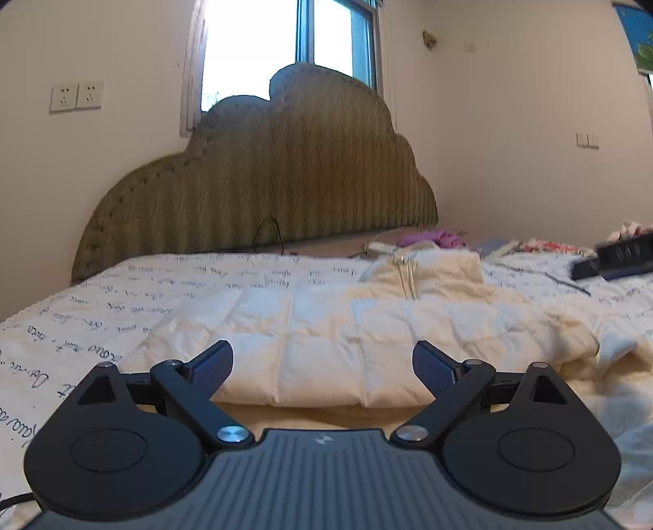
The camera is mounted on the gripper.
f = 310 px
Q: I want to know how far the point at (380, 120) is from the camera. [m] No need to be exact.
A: 1.48
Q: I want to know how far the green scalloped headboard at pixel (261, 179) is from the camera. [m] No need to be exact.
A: 1.03
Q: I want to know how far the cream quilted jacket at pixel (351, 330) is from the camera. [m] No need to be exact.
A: 0.25
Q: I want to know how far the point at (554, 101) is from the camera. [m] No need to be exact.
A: 1.39
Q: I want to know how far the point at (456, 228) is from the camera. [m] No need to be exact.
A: 2.11
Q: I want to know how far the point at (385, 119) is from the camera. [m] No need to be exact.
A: 1.52
